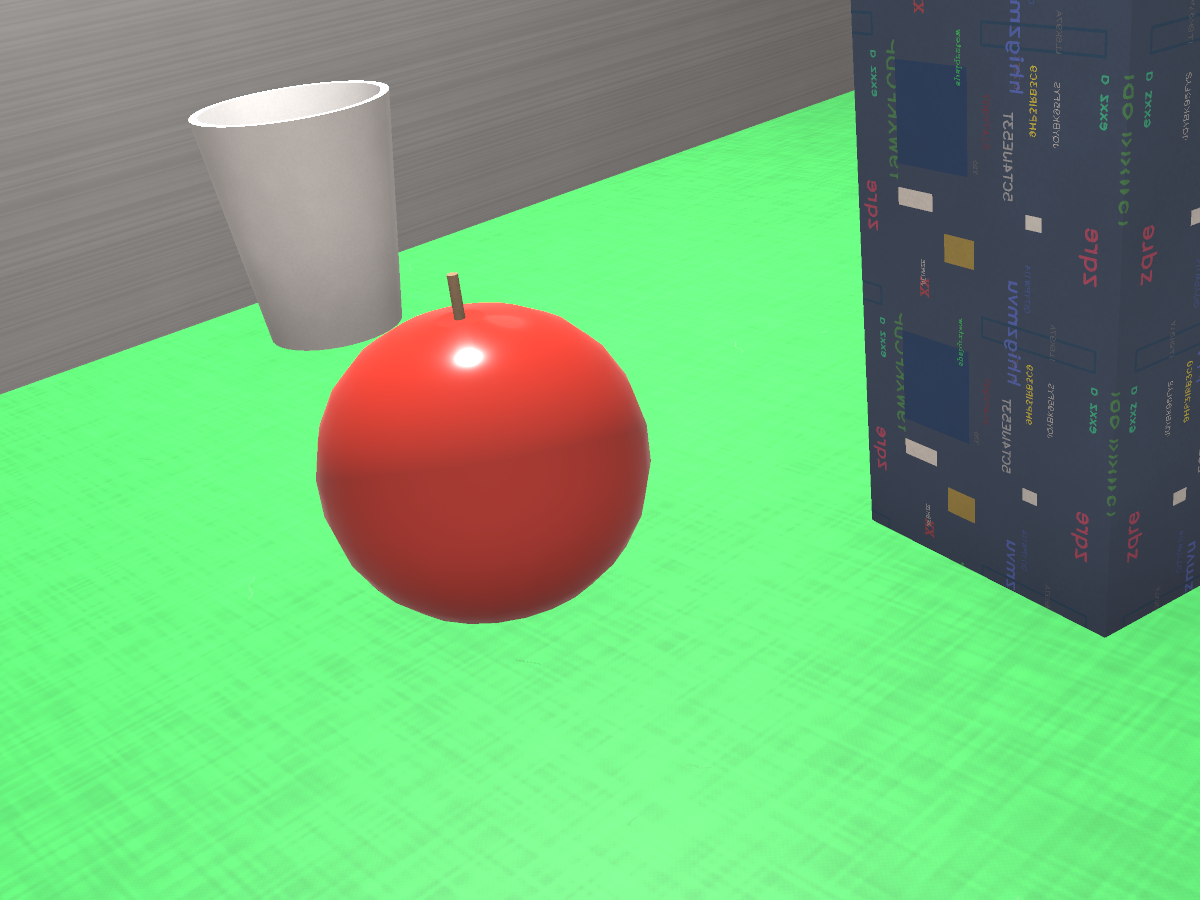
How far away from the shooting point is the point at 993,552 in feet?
1.004

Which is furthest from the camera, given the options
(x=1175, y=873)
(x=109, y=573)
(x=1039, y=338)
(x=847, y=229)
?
(x=847, y=229)

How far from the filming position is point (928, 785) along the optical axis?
0.252 metres

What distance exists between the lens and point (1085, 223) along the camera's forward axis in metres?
0.255

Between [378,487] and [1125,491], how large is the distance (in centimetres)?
15.0

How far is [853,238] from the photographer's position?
548 millimetres

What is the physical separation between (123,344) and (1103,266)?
570 millimetres

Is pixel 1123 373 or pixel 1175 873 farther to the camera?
pixel 1123 373

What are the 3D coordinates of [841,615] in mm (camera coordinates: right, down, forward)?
(53, 37, 305)

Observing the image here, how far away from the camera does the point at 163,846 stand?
0.262 metres

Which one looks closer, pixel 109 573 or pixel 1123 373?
pixel 1123 373

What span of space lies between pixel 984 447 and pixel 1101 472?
31mm

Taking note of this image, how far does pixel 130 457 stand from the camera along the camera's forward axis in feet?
1.427

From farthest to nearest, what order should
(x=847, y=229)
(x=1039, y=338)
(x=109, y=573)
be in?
(x=847, y=229) > (x=109, y=573) > (x=1039, y=338)

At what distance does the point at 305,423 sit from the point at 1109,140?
0.275 m

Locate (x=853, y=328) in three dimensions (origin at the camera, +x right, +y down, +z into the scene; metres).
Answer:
(0.084, -0.040, 0.460)

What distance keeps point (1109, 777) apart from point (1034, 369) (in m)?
0.081

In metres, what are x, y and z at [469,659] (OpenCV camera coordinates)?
(-0.029, 0.047, 0.307)

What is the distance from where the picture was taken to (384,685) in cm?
30.2

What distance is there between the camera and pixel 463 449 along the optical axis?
280mm

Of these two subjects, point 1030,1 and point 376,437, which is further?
point 376,437

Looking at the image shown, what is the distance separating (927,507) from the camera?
32.1 cm

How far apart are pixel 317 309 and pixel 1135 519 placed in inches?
12.15
